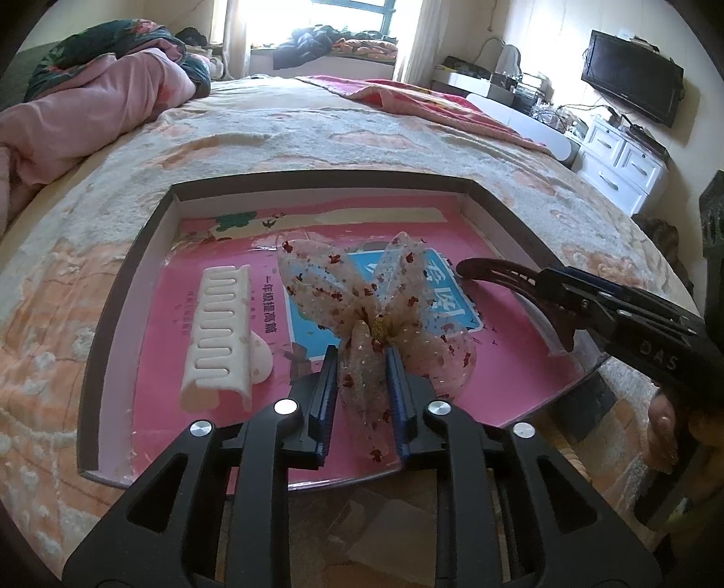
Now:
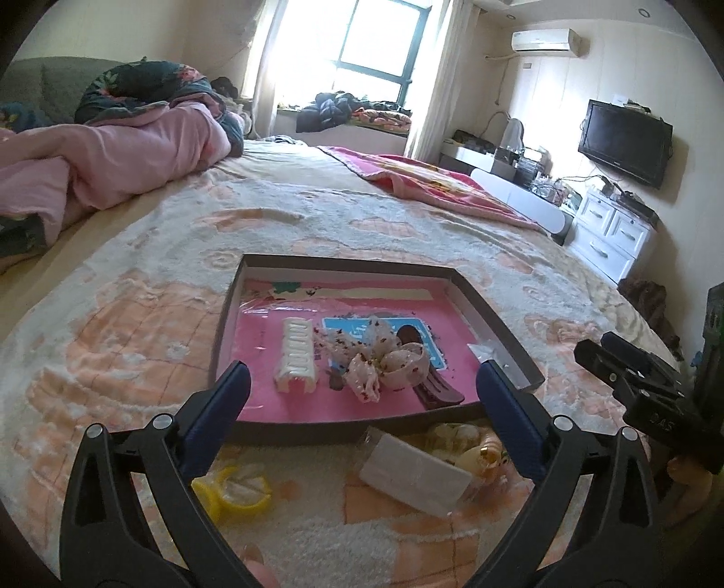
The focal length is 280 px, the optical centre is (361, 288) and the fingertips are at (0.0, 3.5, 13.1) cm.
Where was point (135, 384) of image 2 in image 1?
[42, 401]
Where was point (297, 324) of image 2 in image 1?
[221, 278]
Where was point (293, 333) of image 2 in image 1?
[213, 297]
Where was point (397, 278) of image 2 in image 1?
[394, 193]
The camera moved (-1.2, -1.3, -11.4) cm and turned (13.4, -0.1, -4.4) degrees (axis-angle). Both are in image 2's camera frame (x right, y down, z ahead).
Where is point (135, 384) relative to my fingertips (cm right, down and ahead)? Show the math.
Same point in image 1: (42, 401)
Lens distortion: too large to triangulate
Depth: about 16.9 cm
Right of the camera: about -19.2 cm
Down from the camera: about 8.2 cm
From the fingertips = (right, down, depth) - fingertips = (-19.2, 8.2, 16.9) - (0.0, 3.5, 13.1) = (-19.2, 4.7, 3.8) cm
Is that point where the fingertips would close? no
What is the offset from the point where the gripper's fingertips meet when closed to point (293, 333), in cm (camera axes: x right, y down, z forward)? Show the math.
Same point in image 1: (213, 297)
Lens distortion: too large to triangulate
Depth: about 22.4 cm
Right of the camera = (x - centre x) * depth / focal length = (293 - 361) * 22.4 / 280 = -5.4 cm
Down from the camera = (y - centre y) * depth / focal length = (333 - 288) * 22.4 / 280 = 3.6 cm
From the fingertips = (right, down, depth) - fingertips = (-5.4, 3.6, 22.4) - (0.0, 3.5, 13.1) = (-5.4, 0.1, 9.3) cm
Is that point where the fingertips would close? no
